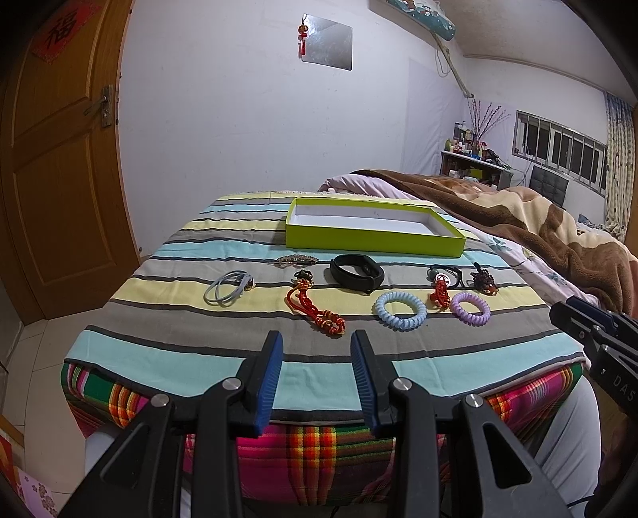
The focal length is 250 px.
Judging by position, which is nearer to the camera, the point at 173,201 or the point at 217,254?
the point at 217,254

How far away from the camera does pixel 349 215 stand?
1.516 ft

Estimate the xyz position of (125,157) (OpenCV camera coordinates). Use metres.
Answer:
(-0.995, -0.610, 0.882)

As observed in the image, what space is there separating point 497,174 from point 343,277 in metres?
2.541

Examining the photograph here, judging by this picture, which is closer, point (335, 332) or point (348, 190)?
point (335, 332)

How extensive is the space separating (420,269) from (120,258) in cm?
114.7

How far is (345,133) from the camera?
1.489 meters

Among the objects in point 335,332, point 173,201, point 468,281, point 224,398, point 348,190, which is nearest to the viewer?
point 224,398

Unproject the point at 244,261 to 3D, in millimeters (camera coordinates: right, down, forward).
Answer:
(-91, -16, 305)

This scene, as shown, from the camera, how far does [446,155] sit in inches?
83.30

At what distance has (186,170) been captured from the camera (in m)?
1.113

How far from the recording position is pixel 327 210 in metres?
0.458

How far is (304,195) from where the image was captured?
596mm

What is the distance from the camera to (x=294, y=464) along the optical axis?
115 mm

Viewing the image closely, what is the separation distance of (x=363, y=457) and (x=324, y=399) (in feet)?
0.160

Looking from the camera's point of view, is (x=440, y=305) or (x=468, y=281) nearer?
(x=440, y=305)

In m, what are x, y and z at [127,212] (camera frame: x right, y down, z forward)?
(-0.793, -0.257, 0.790)

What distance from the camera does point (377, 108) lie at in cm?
149.9

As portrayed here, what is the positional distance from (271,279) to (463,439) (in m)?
0.246

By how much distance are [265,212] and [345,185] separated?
1.572ft

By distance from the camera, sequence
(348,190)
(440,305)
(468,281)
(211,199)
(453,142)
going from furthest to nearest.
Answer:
1. (453,142)
2. (211,199)
3. (348,190)
4. (468,281)
5. (440,305)

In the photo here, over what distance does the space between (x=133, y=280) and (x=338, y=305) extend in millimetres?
258

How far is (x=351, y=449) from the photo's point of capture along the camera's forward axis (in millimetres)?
121
